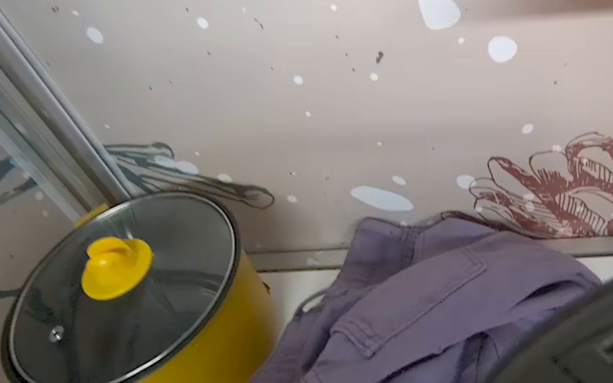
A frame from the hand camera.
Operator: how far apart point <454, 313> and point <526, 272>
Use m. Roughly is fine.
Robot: 0.06 m
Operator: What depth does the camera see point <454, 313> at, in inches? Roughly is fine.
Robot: 13 in
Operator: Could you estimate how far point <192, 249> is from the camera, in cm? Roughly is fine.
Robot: 43 cm
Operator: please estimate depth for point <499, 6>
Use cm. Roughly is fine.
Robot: 35 cm
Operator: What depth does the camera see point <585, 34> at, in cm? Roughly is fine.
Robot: 34 cm
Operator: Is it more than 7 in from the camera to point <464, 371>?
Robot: yep
